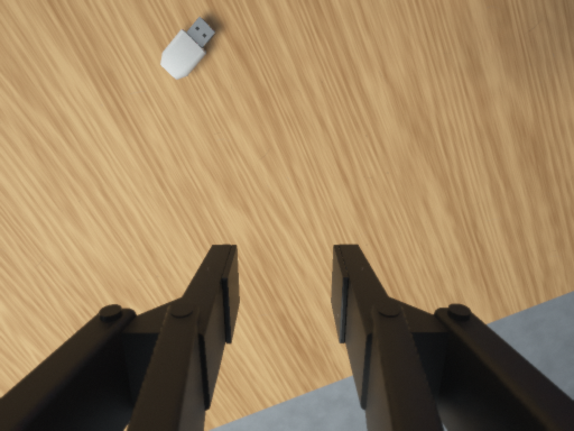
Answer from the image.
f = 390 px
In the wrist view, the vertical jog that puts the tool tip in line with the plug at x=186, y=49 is 2.9 inches up.
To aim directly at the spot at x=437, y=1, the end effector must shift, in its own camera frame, up.
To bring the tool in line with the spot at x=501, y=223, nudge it right.
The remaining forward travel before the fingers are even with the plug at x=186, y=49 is 5.3 inches.
